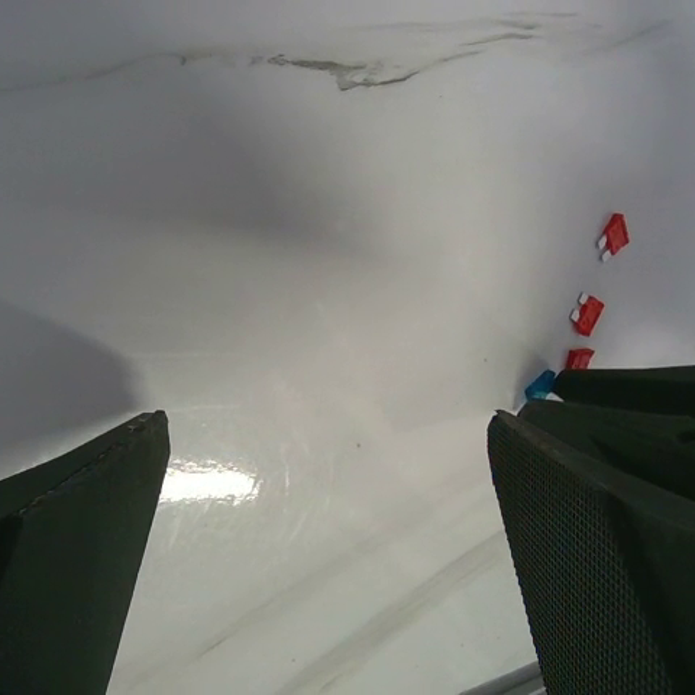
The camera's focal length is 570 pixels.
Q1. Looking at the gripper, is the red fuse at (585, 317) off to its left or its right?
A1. Right

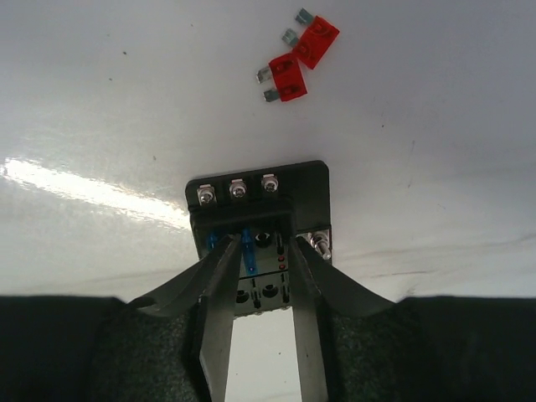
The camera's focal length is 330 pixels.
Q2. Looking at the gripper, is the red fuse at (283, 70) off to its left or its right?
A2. Right

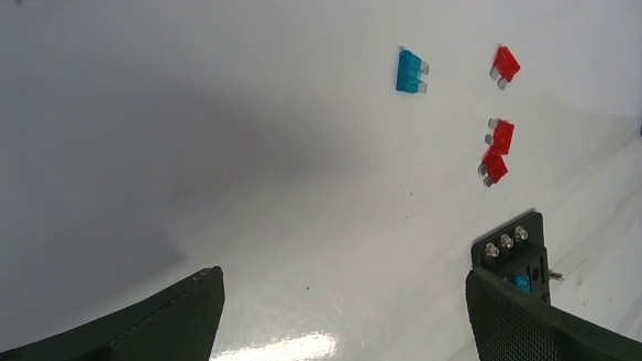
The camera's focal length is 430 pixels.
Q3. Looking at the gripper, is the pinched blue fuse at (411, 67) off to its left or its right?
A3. Right

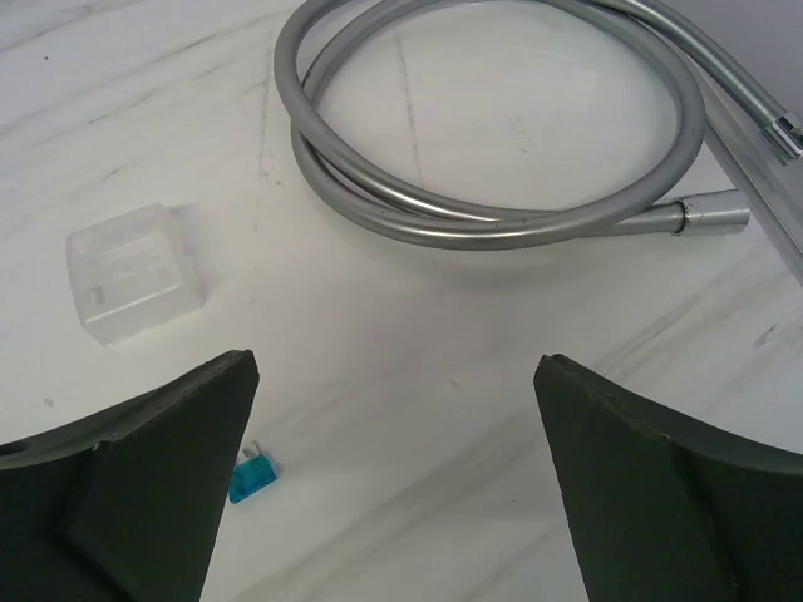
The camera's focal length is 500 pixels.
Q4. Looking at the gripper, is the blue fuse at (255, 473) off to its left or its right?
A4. Left

